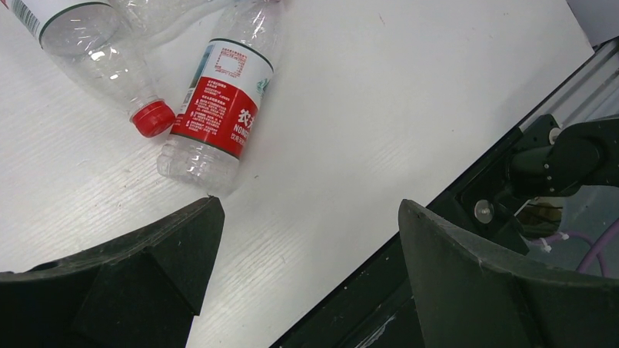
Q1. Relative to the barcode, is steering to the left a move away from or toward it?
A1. toward

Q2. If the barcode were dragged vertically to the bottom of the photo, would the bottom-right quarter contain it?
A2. no

